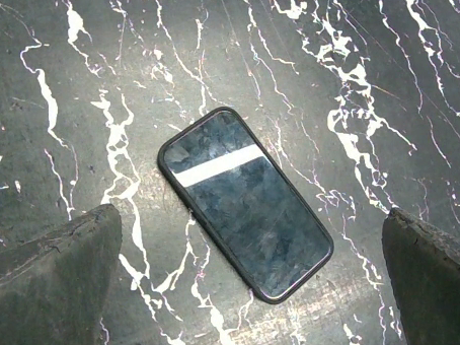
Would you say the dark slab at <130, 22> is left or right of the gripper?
left
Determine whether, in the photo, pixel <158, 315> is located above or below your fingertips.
below
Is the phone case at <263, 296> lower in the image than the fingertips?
yes
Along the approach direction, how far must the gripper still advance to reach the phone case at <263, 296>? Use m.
0.053 m
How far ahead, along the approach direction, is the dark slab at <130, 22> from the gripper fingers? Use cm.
23.8 cm
